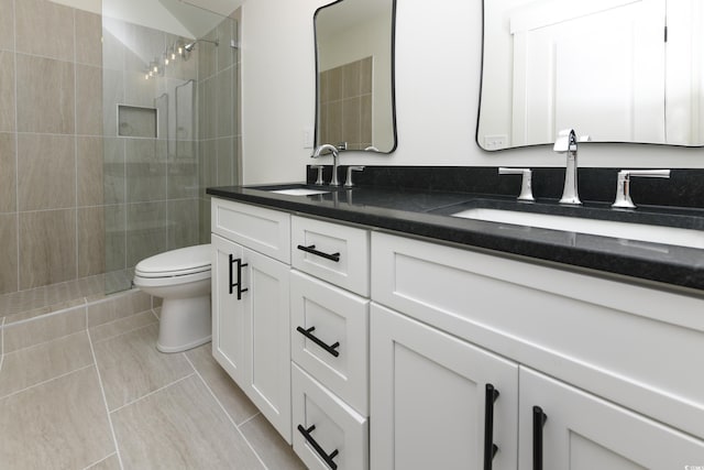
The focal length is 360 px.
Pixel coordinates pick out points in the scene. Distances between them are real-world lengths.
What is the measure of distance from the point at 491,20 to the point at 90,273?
9.64ft

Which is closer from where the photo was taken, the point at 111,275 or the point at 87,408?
the point at 87,408

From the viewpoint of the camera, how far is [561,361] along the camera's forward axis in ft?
1.78

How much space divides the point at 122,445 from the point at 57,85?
7.76ft

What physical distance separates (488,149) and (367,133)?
602 millimetres

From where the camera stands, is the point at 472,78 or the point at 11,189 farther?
the point at 11,189

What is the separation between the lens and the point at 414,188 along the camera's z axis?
145 cm

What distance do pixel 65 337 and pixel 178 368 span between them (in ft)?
2.68

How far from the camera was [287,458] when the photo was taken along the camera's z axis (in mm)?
1245

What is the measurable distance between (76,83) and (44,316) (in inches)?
61.9

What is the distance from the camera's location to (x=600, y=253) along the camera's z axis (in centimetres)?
48

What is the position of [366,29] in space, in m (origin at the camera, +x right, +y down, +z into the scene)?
(0.07, -0.91, 1.60)

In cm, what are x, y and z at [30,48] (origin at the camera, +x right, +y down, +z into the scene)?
(-206, -119, 230)

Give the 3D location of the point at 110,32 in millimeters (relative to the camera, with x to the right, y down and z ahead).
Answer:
(-1465, -1228, 2182)

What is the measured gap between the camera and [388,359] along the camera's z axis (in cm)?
81

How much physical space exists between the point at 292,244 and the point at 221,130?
1.90 m

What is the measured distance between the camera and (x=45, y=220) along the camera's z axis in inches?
96.0

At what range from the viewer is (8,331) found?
188 centimetres

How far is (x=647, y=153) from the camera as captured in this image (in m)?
0.91

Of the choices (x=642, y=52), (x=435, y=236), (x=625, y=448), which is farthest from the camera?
(x=642, y=52)

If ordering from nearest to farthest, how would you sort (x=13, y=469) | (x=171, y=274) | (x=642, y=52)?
(x=642, y=52), (x=13, y=469), (x=171, y=274)

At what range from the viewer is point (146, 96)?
2373 millimetres

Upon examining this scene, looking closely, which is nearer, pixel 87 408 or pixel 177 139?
pixel 87 408
